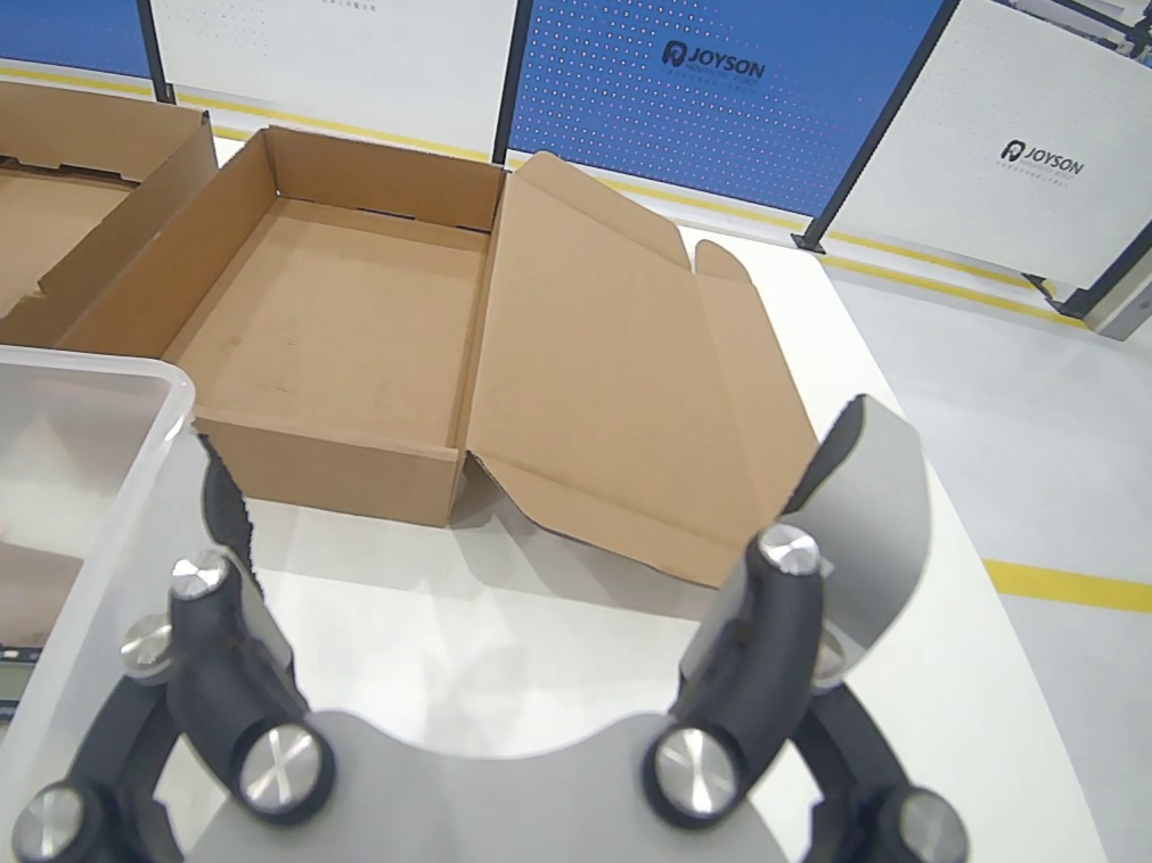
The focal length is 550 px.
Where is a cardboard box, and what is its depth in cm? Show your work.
Position in the image: (370, 315)
Endpoints: (122, 272), (801, 402)
Span in the image = √((801 - 122)² + (402 - 272)²) = 691 px
True span ≈ 48.3 cm
Distance from the camera = focal length × true span / span in the image = 550 × 48.3 / 691 = 38.4 cm
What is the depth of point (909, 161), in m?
2.145
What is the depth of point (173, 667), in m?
0.072
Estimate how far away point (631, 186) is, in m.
2.405
